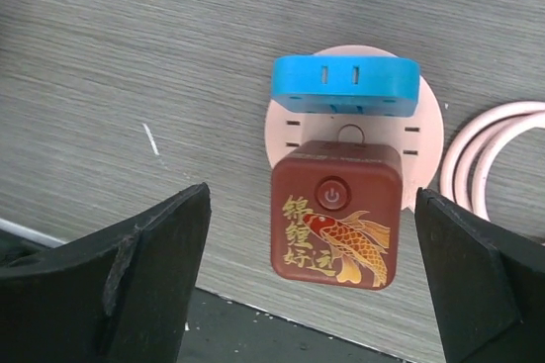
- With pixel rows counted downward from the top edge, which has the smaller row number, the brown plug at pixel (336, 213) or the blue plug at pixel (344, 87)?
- The blue plug.
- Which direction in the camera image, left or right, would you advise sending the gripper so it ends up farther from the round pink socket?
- Left.
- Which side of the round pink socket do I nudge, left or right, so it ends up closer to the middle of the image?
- Right.
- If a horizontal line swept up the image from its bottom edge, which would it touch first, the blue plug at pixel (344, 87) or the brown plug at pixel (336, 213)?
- The brown plug.
